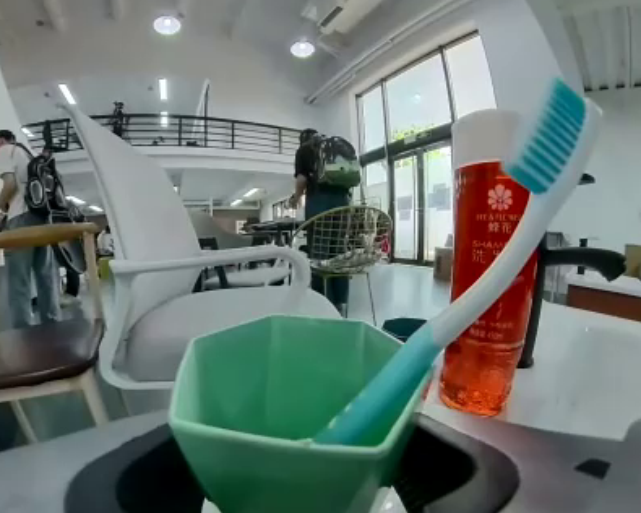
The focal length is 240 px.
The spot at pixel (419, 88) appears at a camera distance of 4.48 m.
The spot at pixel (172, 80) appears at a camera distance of 4.44 m.
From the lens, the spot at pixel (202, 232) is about 1.18 m away.
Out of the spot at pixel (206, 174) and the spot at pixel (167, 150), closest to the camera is the spot at pixel (167, 150).
